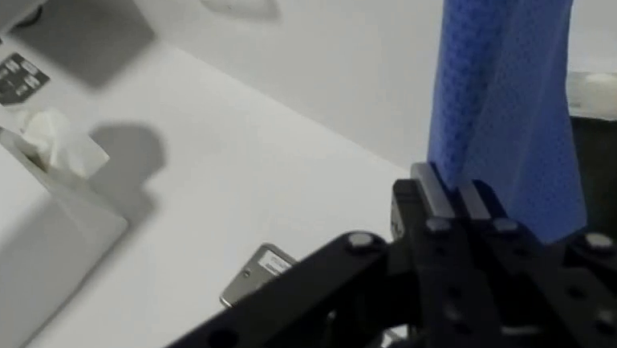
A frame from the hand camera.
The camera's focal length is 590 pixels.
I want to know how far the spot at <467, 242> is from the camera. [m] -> About 0.125 metres
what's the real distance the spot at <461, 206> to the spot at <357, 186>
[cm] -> About 54.1 centimetres
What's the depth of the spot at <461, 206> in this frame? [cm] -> About 14.2 centimetres
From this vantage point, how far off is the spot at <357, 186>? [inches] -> About 26.9 inches
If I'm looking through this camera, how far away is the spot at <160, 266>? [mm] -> About 720 millimetres
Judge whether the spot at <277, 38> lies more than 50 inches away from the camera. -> No
